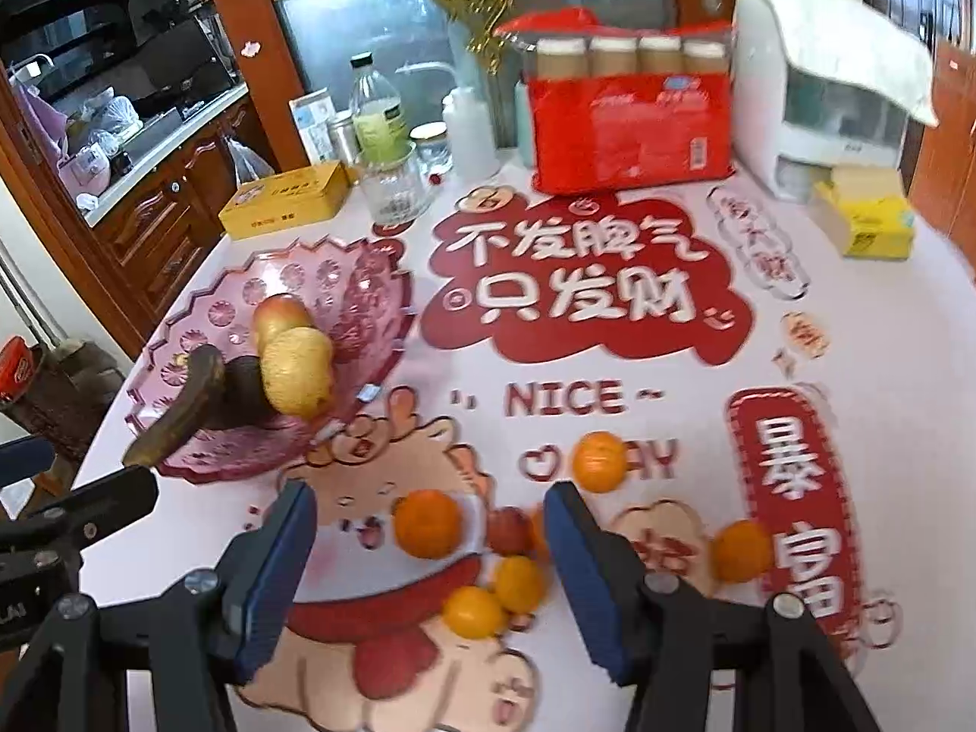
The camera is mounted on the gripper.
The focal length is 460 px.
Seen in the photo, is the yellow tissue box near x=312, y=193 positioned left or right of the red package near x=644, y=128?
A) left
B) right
A
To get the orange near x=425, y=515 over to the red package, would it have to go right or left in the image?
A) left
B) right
B
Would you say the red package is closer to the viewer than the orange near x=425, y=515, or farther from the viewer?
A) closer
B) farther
B
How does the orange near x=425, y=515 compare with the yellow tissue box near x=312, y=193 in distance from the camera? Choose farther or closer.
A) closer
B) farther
A
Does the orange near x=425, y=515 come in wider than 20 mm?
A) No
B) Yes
B
